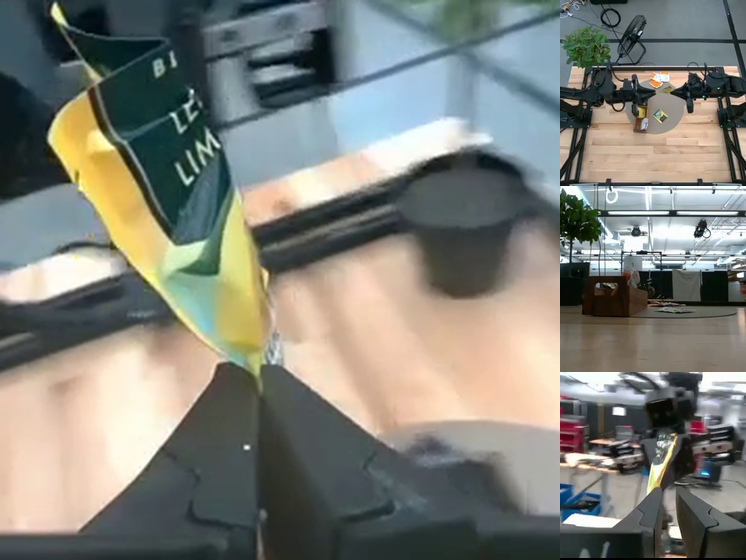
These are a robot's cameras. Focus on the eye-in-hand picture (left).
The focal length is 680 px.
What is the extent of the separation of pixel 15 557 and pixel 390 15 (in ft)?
12.242

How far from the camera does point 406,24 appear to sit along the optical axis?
3331mm

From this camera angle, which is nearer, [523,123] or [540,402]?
[540,402]

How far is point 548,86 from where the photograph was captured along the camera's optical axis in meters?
2.648

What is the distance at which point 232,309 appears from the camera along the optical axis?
107mm

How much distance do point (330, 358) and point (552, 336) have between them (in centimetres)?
18.9

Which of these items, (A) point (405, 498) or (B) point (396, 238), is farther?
(B) point (396, 238)

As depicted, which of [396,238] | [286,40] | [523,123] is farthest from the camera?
[523,123]

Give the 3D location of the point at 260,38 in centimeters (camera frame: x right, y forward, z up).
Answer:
(-0.7, 23.3, 8.3)

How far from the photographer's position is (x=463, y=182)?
0.646 m

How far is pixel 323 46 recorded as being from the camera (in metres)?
0.243

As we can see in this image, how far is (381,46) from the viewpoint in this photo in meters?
3.191

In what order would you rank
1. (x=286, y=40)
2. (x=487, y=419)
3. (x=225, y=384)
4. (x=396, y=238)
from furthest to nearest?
(x=396, y=238) > (x=487, y=419) > (x=286, y=40) > (x=225, y=384)

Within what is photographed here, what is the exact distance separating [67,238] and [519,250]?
0.538 metres

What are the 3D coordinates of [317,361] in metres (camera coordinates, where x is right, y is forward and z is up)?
(0.032, 0.631, -0.075)

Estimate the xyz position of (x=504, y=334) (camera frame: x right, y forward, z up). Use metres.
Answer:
(0.193, 0.620, -0.047)

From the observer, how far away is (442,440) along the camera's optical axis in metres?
0.507

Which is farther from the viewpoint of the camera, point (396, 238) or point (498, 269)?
point (396, 238)

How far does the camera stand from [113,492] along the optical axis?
1.828ft

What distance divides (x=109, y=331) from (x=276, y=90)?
1.690ft

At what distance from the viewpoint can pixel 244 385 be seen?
0.095 m

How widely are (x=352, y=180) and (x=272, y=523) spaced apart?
78.1cm

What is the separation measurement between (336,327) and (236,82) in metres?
0.440
